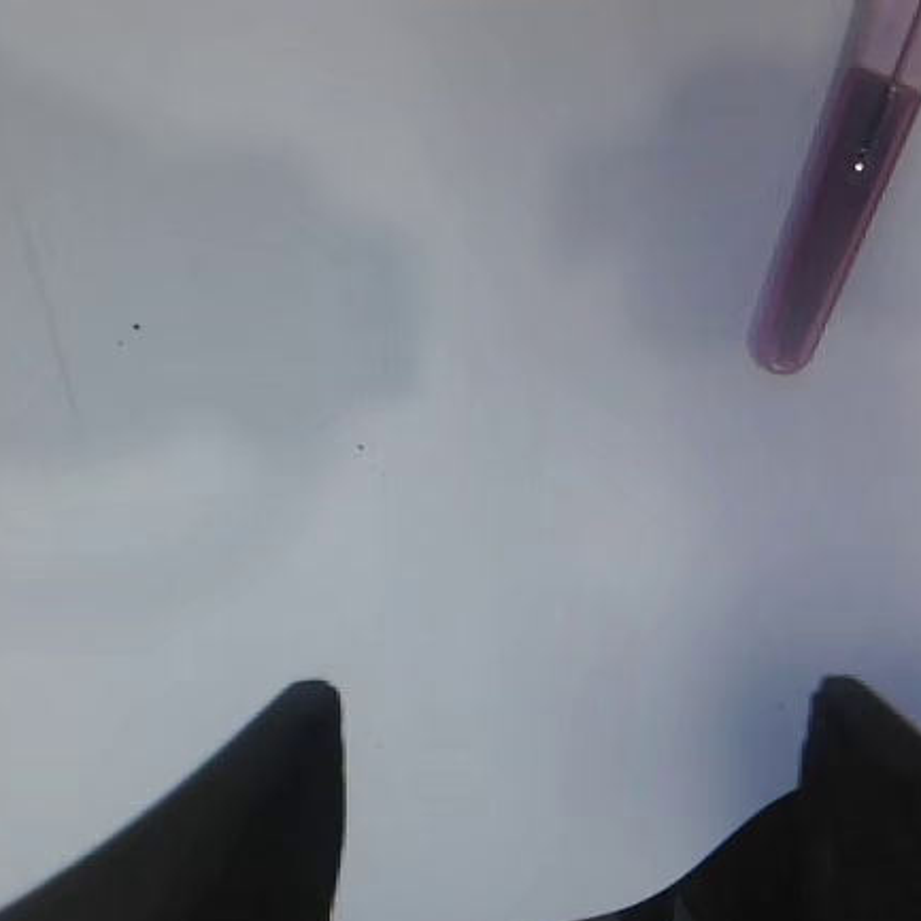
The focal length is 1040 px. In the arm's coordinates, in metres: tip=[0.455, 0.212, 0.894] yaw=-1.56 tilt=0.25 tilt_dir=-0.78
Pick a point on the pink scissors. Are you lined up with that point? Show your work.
Pink scissors: pixel (898, 47)
Going straight down, the gripper lands at: (469, 511)
Gap right in the picture ≈ 0.096 m
Gap up in the picture ≈ 0.105 m
Picture right, in the arm's axes = (cos(yaw), sin(yaw)) = (cos(-1.56), sin(-1.56)) = (0.011, -1.000)
Picture up, in the arm's axes = (-sin(yaw), cos(yaw)) = (1.000, 0.011)
Move = gap right · picture right + gap up · picture up = 0.096 · (0.011, -1.000) + 0.105 · (1.000, 0.011) = (0.106, -0.095) m
Goal = tip + move = (0.455, 0.212) + (0.106, -0.095) = (0.561, 0.117) m
Length of the move = √(0.106² + (-0.095)²) = 0.142 m
Lined up (within 0.02 m)? 0.142 ≥ 0.02, so no
